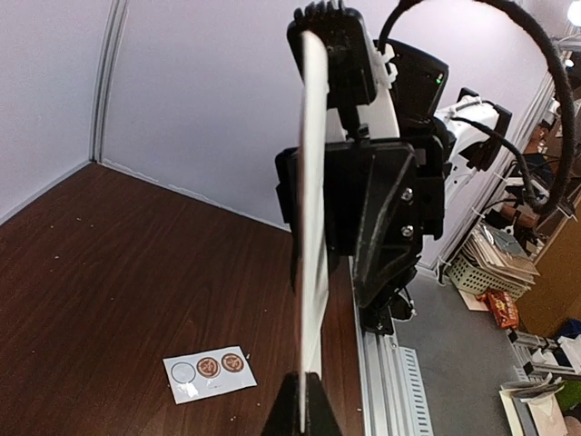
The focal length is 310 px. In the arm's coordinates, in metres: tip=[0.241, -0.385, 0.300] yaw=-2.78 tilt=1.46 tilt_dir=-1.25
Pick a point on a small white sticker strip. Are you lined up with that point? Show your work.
Small white sticker strip: at (214, 372)
Going straight down, the gripper lands: below the image
Offset right in the image: about -0.026 m
Offset up in the image: about 0.161 m
Image right, in the arm's axes = (cos(yaw), sin(yaw)) = (cos(-2.78), sin(-2.78)) = (-0.935, -0.354)
Image up, in the arm's axes = (-sin(yaw), cos(yaw)) = (0.354, -0.935)
Move = offset right * image right + offset up * image up = -0.026 * (-0.935, -0.354) + 0.161 * (0.354, -0.935) = (0.081, -0.141) m
New position = tip + move = (0.241, -0.385) + (0.081, -0.141) = (0.322, -0.526) m
Length of the move = sqrt(0.081^2 + (-0.141)^2) = 0.163 m
Lined up (within 0.02 m)? 0.163 >= 0.02, so no
